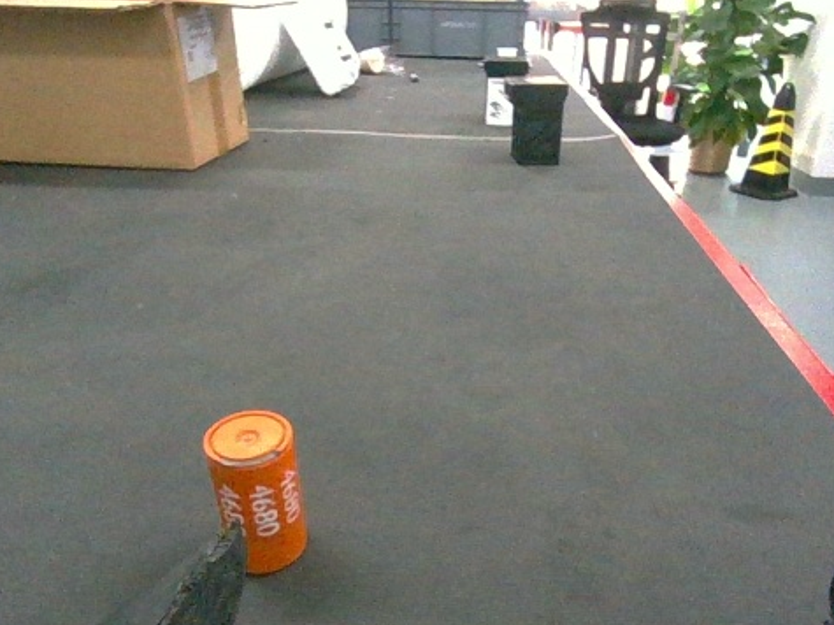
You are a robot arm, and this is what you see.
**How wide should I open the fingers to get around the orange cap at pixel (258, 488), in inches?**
It measures about 1.7in.

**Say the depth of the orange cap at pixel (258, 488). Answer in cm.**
About 36.1cm.

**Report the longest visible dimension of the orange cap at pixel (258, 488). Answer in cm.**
Approximately 9.1cm.

